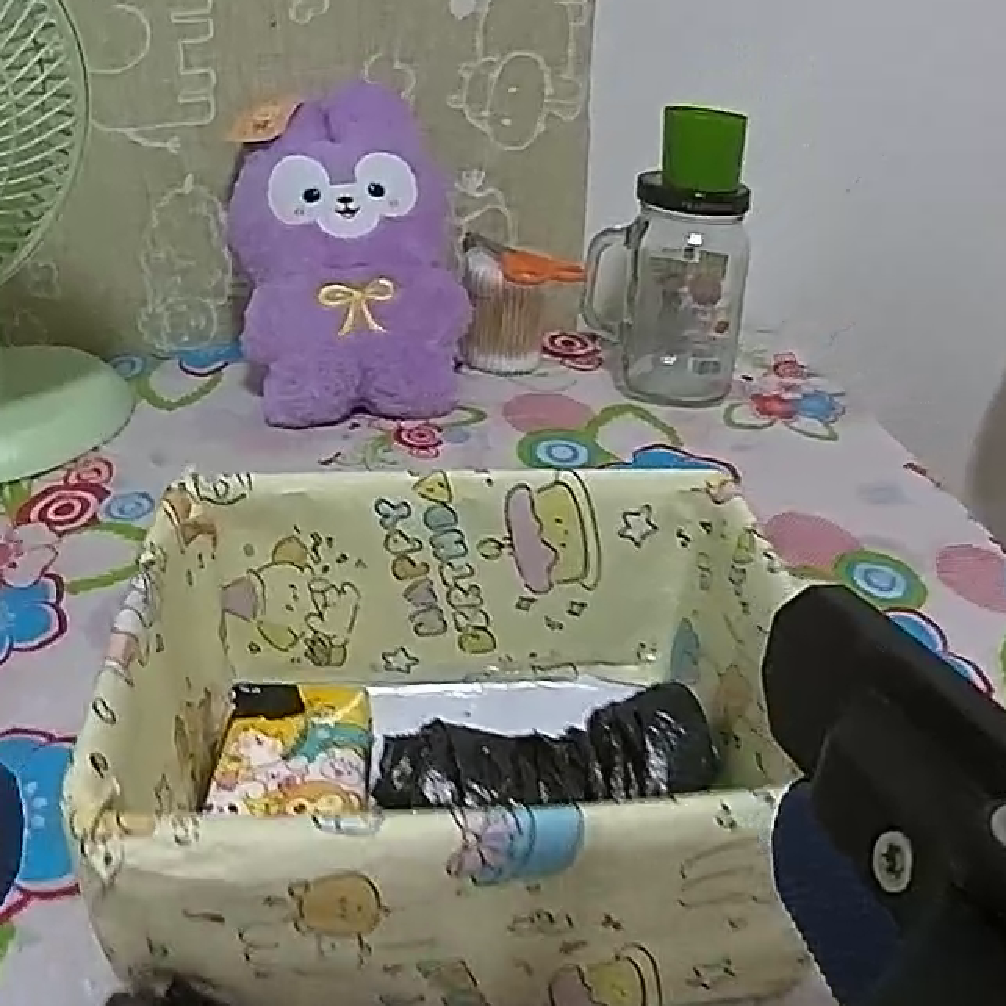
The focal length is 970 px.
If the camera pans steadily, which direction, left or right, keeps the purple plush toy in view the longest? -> left
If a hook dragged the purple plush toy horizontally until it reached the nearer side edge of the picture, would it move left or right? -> left
